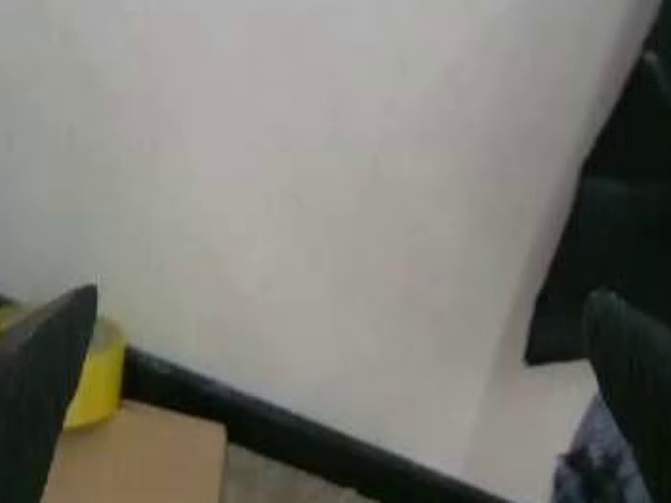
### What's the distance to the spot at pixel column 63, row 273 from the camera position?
about 55.9 cm

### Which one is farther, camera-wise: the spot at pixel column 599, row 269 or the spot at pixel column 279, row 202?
the spot at pixel column 279, row 202

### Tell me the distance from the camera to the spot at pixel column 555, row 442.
about 53.9 cm

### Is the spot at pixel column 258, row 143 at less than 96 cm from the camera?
yes

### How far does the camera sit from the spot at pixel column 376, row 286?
about 50.7 cm

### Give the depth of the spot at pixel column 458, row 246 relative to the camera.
about 48.2 cm

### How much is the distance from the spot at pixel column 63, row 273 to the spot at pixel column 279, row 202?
about 22.3 cm

